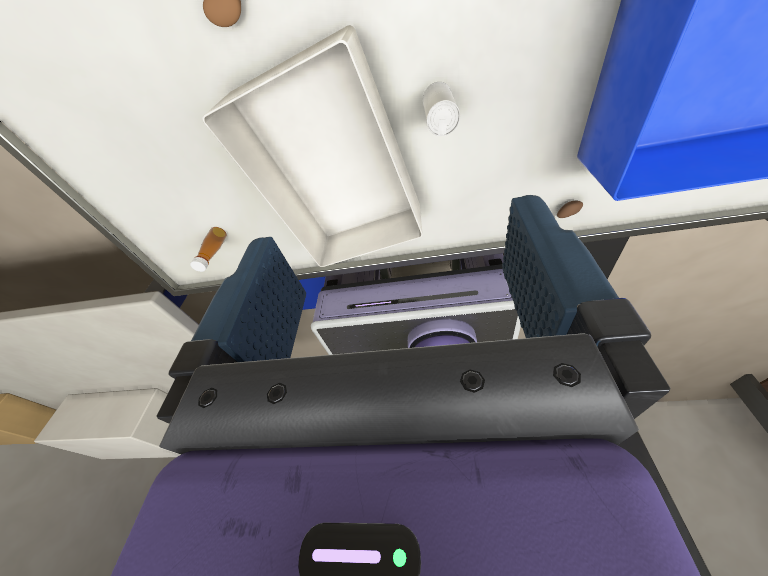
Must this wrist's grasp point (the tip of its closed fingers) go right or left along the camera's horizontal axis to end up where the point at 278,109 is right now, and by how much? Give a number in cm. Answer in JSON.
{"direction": "left", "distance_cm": 20.4}

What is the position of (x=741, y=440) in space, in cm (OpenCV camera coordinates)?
(388.5, 165.7, 323.4)

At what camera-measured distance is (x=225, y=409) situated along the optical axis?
68 millimetres

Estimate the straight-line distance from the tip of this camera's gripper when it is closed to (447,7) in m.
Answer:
0.536

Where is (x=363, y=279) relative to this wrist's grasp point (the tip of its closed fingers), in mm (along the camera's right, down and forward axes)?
(-99, -24, 1251)

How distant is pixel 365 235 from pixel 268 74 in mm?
357

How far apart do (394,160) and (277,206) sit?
257mm

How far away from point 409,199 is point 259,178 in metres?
0.292

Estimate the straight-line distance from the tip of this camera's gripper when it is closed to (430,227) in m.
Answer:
0.664

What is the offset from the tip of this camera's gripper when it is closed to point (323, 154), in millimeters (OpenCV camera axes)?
(-131, -267, 498)

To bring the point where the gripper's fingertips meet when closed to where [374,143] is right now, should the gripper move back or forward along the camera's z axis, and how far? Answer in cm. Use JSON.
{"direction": "forward", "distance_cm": 47.9}

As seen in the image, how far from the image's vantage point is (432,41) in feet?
1.600

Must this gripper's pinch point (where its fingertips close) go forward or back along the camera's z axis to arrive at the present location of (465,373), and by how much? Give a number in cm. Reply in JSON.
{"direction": "back", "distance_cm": 6.9}

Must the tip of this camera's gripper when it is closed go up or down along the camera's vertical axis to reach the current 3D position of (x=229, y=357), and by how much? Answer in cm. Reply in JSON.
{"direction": "down", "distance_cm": 3.8}

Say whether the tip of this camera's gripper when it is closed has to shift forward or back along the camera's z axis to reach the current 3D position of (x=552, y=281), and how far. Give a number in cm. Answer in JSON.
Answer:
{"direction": "back", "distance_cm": 4.9}

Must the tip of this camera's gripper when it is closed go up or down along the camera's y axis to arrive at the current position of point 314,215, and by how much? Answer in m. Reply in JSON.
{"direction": "up", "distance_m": 0.166}

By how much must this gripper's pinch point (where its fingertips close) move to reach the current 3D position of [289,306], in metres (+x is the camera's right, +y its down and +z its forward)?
(-0.046, 0.024, 0.002)

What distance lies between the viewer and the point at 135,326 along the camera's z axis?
3.773 feet

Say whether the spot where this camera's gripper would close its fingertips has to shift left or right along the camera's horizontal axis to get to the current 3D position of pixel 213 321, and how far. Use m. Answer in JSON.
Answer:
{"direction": "left", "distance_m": 0.059}

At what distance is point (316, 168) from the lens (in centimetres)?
65.2
